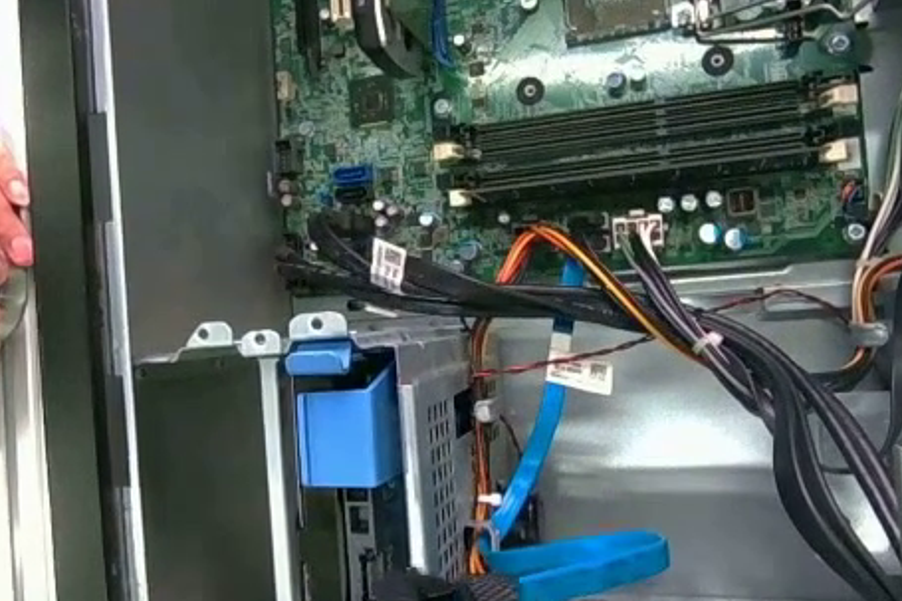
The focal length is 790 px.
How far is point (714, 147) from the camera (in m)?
0.31
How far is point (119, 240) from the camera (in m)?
0.23
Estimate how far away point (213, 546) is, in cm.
29.6
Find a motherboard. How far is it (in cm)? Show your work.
Pixel: (583, 28)
Opposite edges: (277, 49), (865, 42)
Span in pixels = sqrt((865 - 277)**2 + (49 - 42)**2) = 588 px
Physical span ~ 25.5 cm
Distance = focal length * physical span / span in pixels = 790 * 25.5 / 588 = 34.3 cm
